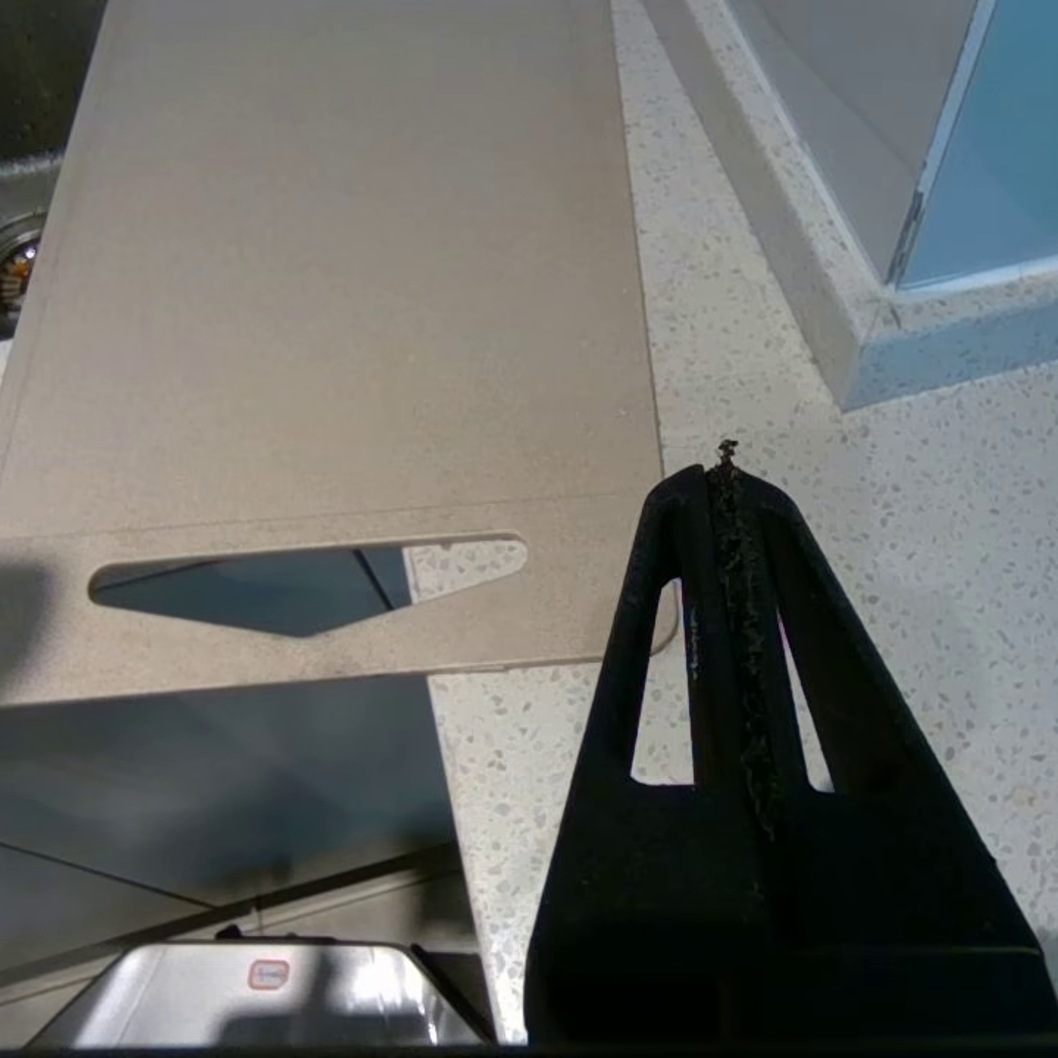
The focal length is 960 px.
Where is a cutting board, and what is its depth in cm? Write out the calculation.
Location: (332, 350)
Edges: (11, 354), (647, 354)
Apparent size = 647 - 11 = 636 px
True size ~ 26.1 cm
Depth = focal length * true size / apparent size = 960 * 26.1 / 636 = 39.4 cm
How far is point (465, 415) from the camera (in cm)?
36.9
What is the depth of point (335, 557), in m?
0.350
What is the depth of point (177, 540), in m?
0.352
